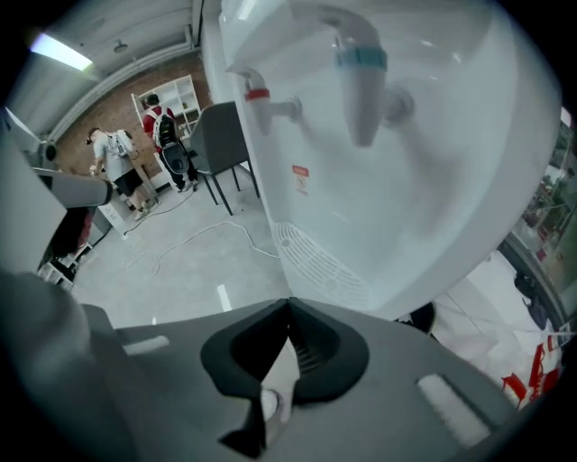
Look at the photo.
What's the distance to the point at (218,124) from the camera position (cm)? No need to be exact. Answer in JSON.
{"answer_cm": 64}
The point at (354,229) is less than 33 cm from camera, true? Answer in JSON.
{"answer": true}
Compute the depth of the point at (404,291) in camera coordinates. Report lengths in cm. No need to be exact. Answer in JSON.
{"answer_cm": 10}
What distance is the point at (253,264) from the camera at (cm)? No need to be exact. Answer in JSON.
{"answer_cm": 77}
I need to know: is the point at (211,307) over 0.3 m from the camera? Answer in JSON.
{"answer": true}
